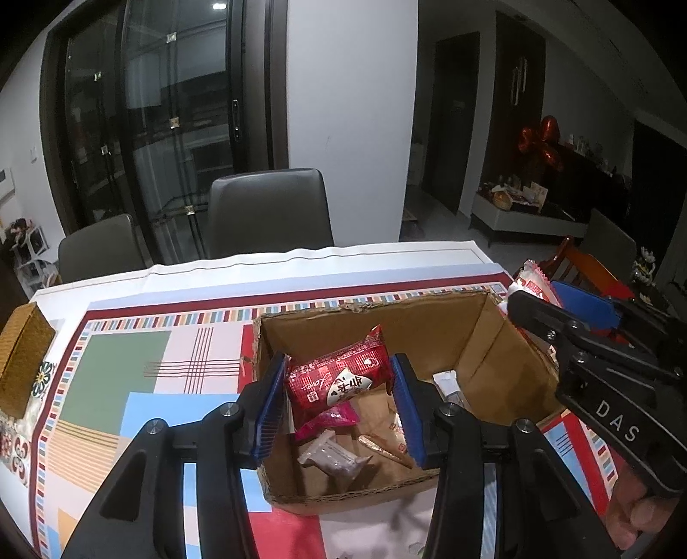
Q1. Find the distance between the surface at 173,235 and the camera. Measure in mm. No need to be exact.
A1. about 1342 millimeters

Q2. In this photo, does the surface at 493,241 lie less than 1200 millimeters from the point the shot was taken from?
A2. no

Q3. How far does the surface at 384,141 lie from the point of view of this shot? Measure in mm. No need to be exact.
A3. about 1102 millimeters

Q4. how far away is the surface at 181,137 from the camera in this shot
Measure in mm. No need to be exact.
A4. about 989 millimeters

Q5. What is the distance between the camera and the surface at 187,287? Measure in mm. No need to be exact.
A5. about 469 millimeters

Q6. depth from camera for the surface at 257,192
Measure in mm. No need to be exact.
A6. about 739 millimeters

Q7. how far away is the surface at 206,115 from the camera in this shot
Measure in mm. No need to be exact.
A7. about 950 millimeters

